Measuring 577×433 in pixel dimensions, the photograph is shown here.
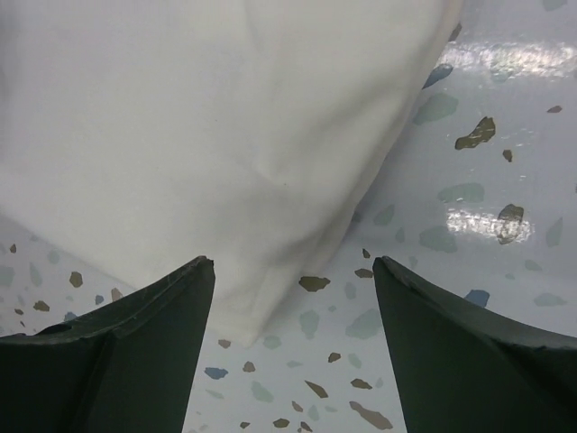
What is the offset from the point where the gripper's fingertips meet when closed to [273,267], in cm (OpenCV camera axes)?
(-1.1, 0.7, 4.3)

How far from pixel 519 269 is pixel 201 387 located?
0.235 metres

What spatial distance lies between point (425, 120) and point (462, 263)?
3.04 inches

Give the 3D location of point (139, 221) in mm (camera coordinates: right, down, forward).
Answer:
(-96, 0, 217)

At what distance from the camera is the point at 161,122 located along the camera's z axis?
7.90 inches

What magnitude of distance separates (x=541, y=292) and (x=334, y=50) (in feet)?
0.515

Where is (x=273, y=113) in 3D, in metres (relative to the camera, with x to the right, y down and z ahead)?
(-0.011, -0.053, 0.171)

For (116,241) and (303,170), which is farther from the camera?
(116,241)

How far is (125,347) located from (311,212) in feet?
0.392

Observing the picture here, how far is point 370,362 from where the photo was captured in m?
0.222

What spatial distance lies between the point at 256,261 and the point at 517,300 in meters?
0.139

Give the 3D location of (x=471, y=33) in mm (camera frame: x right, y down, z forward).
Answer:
(77, -83, 154)

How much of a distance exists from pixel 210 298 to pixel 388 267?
0.242ft

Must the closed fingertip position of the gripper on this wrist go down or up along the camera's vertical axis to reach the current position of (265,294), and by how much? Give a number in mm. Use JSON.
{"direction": "down", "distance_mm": 22}

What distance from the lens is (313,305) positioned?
221 mm

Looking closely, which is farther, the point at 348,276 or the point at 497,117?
the point at 348,276

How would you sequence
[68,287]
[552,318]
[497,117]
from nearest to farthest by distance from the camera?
1. [497,117]
2. [552,318]
3. [68,287]

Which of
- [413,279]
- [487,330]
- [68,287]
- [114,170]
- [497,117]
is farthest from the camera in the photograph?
[68,287]

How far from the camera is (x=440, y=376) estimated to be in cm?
8.4

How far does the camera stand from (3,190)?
0.803 feet

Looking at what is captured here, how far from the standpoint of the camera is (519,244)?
175mm

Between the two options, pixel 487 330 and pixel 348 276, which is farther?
pixel 348 276

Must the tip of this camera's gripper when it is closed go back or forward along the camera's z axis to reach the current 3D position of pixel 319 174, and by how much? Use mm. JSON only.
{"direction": "forward", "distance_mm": 25}

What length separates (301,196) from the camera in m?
0.179

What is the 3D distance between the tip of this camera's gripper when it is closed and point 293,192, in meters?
0.044

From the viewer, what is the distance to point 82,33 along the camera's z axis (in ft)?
0.664

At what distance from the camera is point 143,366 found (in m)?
0.083
